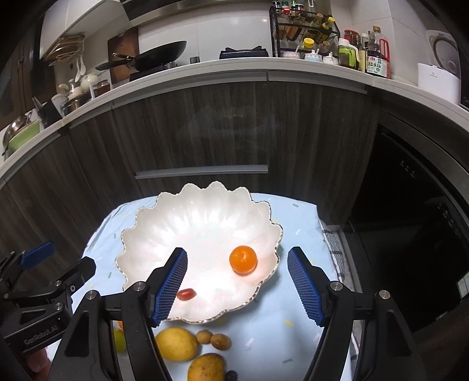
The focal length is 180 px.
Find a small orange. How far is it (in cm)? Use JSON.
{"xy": [243, 258], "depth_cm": 26.7}
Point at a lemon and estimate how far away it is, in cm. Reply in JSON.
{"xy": [176, 343], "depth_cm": 16.5}
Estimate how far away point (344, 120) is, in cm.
49.2
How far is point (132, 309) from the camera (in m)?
0.06
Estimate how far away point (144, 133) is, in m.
0.59
